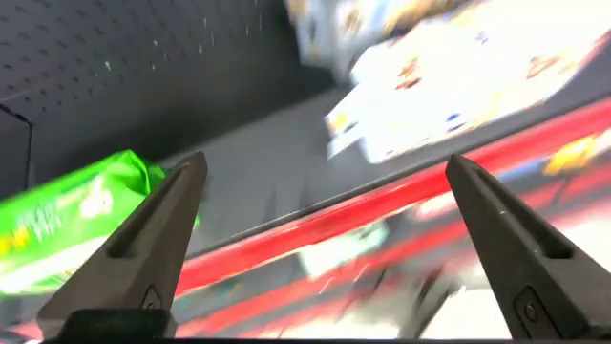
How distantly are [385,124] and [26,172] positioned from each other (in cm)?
47.7

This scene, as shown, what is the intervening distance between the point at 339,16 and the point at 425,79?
0.391ft

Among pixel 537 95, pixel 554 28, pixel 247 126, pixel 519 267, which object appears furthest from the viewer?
pixel 247 126

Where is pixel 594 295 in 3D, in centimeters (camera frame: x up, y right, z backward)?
(-2.6, 6.5, -7.1)

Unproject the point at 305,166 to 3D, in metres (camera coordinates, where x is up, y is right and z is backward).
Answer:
(0.013, 0.001, -0.356)

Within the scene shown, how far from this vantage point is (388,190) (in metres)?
0.329

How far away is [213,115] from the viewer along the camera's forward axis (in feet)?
1.349

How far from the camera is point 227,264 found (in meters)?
0.342

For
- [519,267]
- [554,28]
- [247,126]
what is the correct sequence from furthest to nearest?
[247,126]
[554,28]
[519,267]

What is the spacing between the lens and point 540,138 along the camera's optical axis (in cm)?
32.5

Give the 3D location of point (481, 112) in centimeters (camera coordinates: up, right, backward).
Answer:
(6.3, 17.0, -30.1)

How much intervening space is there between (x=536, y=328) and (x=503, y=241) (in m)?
0.024

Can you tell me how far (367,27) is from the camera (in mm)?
329

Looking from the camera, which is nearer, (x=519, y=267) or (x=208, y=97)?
(x=519, y=267)

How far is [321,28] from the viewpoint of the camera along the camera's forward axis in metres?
0.346

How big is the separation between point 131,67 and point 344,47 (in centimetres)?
29.9

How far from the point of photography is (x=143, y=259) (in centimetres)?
8.2

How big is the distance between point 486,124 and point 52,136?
0.564 m

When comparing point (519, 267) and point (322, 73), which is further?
point (322, 73)

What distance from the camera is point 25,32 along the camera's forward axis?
0.364 metres

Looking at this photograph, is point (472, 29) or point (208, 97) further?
point (208, 97)

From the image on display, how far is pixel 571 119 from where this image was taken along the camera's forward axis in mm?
318

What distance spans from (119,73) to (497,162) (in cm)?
49.7
